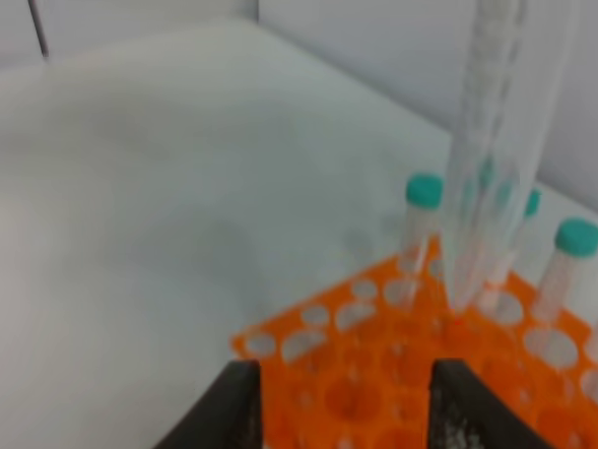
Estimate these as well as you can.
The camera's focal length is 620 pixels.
* **fingertips to the test tube near x=579, y=236 along approach axis:** 19 centimeters.
* **the test tube near x=579, y=236 left-right relation to gripper:** Right.
